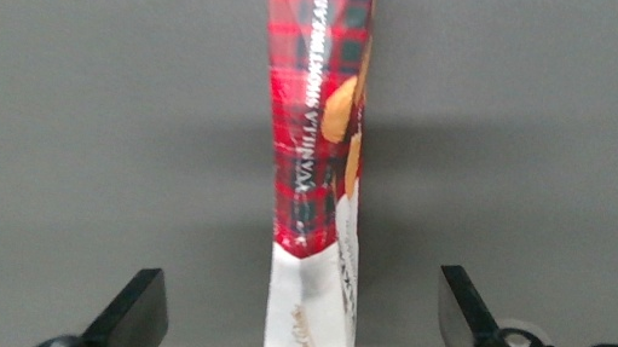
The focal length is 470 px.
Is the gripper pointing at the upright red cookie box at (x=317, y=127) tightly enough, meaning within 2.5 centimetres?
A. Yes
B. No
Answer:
B. No
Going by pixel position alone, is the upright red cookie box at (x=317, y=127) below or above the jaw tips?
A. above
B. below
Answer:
A. above
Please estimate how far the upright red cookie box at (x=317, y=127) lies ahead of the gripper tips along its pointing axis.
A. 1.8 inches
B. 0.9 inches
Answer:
B. 0.9 inches
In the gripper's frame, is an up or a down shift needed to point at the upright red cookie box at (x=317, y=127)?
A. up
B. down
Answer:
A. up
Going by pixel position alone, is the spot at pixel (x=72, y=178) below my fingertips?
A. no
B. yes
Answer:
A. no
